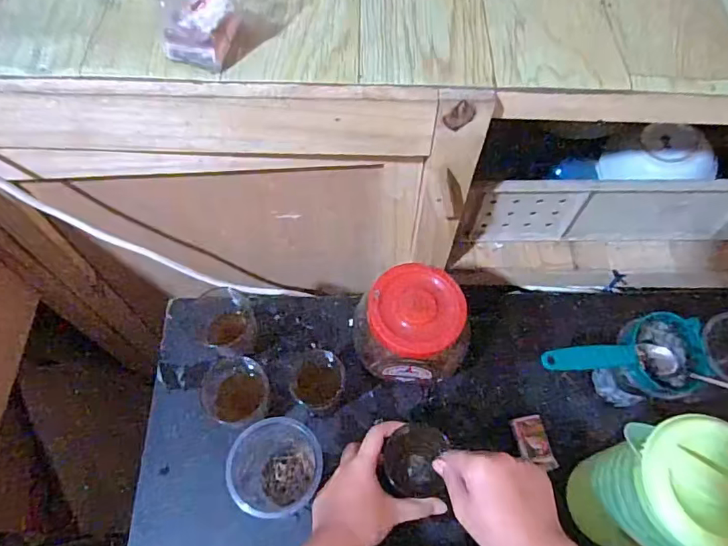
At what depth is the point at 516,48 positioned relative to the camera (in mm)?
480

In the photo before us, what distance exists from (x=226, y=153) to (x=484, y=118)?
10.11 inches

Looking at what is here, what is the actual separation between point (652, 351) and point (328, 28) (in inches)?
18.54

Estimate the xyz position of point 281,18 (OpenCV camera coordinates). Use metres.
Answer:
(-0.079, -0.246, 0.493)

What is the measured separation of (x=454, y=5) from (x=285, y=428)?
0.49 metres

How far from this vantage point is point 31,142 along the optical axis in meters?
0.51

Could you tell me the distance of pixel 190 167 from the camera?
55.8 centimetres

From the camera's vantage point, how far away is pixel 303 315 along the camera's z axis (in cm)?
67.4

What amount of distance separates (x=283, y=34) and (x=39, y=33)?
0.736 feet

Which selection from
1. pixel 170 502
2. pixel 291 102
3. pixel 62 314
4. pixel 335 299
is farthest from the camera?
pixel 62 314

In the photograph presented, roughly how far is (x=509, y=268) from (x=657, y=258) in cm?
22.5

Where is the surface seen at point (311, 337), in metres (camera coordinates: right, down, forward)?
(-0.068, 0.084, 0.662)

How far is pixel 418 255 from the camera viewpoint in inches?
27.23

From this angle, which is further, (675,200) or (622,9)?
(675,200)

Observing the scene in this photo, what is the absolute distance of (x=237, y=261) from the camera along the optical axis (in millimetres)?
742

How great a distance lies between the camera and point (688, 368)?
53.6cm

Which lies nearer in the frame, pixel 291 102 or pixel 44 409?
pixel 291 102

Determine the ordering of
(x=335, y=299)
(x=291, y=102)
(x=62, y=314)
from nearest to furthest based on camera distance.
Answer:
(x=291, y=102), (x=335, y=299), (x=62, y=314)

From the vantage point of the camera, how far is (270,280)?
2.535 feet

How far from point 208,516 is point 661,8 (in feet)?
2.34

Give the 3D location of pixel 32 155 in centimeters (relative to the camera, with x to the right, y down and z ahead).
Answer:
(-35.1, -12.4, 54.2)

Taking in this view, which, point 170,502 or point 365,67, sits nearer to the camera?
point 365,67

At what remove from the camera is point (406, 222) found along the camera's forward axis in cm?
66.6
